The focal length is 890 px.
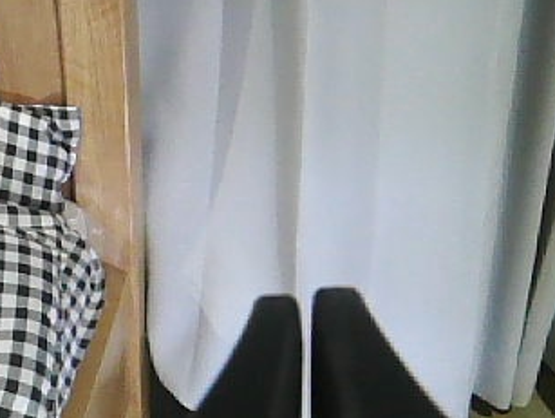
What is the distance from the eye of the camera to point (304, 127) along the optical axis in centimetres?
92.1

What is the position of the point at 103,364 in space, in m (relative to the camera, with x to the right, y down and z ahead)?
(-0.168, 0.150, 0.896)

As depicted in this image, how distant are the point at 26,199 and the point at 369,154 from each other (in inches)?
14.30

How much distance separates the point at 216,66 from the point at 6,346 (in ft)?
1.31

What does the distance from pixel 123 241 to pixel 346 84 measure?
0.944ft

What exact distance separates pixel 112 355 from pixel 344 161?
0.31 metres

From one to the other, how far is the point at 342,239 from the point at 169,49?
11.21 inches

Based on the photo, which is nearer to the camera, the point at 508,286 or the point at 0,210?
the point at 0,210

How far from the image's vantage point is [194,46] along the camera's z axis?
95.8cm

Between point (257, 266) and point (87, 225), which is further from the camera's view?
point (257, 266)

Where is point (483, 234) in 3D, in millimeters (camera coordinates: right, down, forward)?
(235, 29, 1022)

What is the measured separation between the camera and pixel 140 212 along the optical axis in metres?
0.97

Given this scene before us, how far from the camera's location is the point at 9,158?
2.822 feet

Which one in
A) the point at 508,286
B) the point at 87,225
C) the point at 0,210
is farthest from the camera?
the point at 508,286

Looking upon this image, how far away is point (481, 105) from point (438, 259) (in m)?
0.19

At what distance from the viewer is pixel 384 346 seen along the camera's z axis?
101 millimetres

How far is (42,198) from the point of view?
34.41 inches

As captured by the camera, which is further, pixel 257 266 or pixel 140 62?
pixel 257 266

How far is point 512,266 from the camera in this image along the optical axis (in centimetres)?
119.1

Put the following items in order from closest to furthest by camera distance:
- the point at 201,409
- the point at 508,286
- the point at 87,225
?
1. the point at 201,409
2. the point at 87,225
3. the point at 508,286

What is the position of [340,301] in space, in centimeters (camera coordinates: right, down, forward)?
(0.8, 1.2, 11.4)

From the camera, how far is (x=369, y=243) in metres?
1.03

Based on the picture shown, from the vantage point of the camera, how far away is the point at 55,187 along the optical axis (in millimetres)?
884
